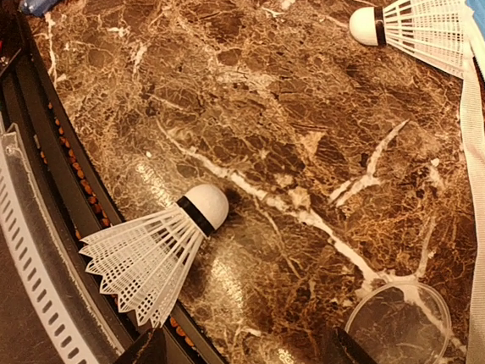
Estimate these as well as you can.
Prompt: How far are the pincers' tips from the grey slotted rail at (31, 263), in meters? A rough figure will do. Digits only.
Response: 0.21

